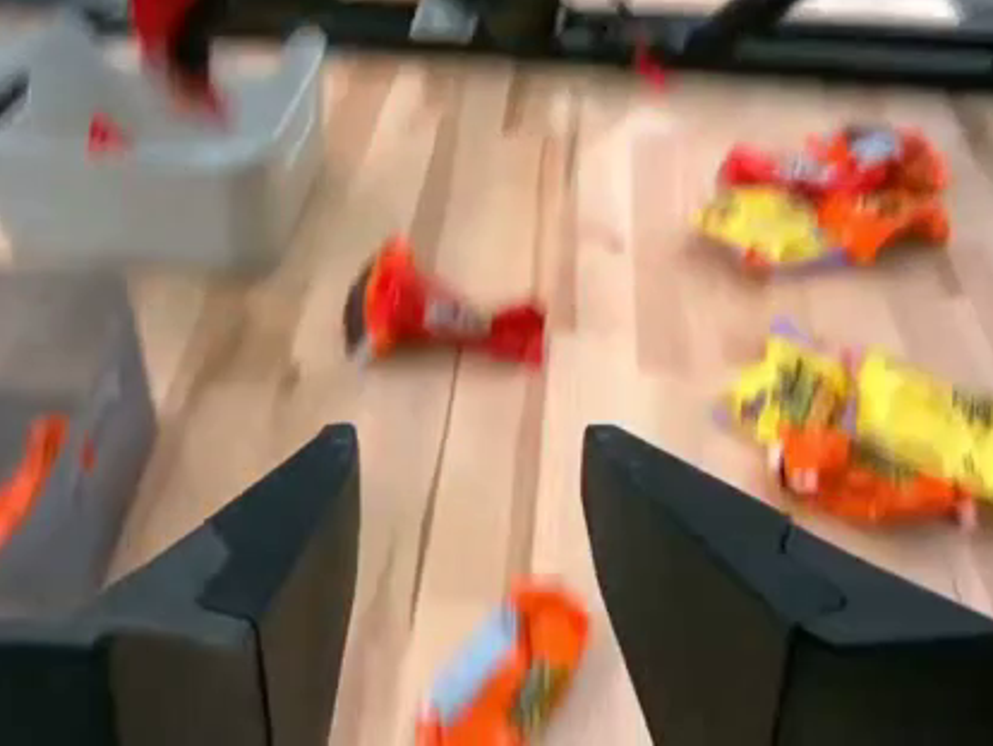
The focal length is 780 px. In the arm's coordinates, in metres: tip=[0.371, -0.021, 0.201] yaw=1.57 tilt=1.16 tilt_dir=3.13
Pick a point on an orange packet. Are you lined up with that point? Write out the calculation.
Orange packet: at (507, 665)
Spot straight below the gripper: below the picture
Offset right in the picture: about 0.026 m
Offset up in the picture: about 0.048 m
Picture right, in the arm's axes = (cos(yaw), sin(yaw)) = (cos(1.57), sin(1.57)) = (0.001, 1.000)
Picture up, in the arm's axes = (-sin(yaw), cos(yaw)) = (-1.000, 0.001)
Move = offset right * picture right + offset up * picture up = 0.026 * (0.001, 1.000) + 0.048 * (-1.000, 0.001) = (-0.048, 0.026) m
New position = tip + move = (0.371, -0.021) + (-0.048, 0.026) = (0.323, 0.005) m
Length of the move = sqrt((-0.048)^2 + 0.026^2) = 0.055 m
Lined up (within 0.02 m)? 0.055 >= 0.02, so no
